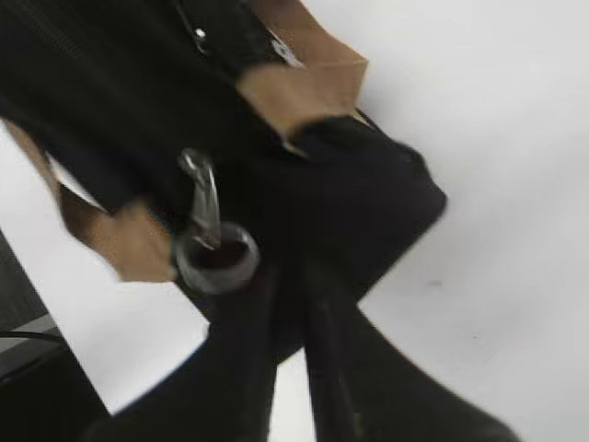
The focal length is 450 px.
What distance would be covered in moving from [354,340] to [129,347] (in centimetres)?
35.7

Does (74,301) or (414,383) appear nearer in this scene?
(414,383)

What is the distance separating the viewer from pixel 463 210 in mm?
333

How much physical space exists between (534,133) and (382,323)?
0.576 feet

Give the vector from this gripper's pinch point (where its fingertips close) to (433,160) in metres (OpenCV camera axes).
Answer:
(0.103, -0.058, 0.218)

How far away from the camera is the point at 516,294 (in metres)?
0.321

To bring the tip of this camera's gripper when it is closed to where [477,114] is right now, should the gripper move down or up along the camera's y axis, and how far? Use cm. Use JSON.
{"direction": "up", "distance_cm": 9.1}

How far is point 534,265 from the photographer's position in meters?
0.320

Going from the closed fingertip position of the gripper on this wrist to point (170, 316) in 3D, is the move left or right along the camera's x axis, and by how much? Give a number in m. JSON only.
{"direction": "left", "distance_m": 0.106}

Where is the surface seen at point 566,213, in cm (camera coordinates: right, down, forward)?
(18.7, 0.6, 31.6)

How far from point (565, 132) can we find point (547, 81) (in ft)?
0.126

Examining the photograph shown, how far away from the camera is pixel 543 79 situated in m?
0.323

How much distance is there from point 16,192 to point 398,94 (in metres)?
0.338

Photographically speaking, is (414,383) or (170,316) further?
(170,316)

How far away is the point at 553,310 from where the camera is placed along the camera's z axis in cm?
31.5

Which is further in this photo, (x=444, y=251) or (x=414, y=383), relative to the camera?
(x=444, y=251)

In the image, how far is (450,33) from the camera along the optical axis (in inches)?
13.34

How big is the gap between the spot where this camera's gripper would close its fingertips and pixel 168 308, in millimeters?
292

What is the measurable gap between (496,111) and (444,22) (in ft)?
0.255

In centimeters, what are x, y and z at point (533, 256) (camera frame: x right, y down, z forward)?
(16.6, 3.7, 32.0)

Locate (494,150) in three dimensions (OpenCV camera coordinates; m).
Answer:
(0.143, -0.039, 0.329)

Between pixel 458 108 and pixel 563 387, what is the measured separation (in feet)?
0.678

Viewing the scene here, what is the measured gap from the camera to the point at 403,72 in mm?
347

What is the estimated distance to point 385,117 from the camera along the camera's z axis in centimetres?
34.9

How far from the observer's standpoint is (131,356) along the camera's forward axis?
0.387 meters
